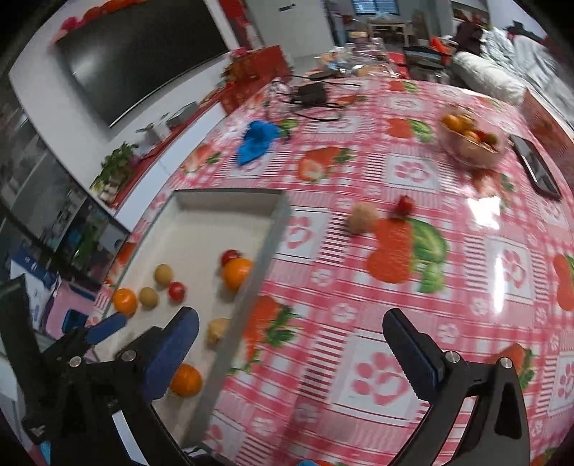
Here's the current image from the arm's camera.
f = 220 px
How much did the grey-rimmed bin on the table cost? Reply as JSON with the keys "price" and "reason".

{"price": null, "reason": "I can't tell what it cost from a photo"}

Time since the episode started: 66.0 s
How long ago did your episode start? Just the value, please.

66.0 s

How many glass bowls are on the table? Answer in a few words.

One glass bowl

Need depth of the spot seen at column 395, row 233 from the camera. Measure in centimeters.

20.7 cm.

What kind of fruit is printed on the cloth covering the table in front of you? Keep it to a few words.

Strawberries

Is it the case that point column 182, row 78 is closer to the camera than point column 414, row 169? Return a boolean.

False

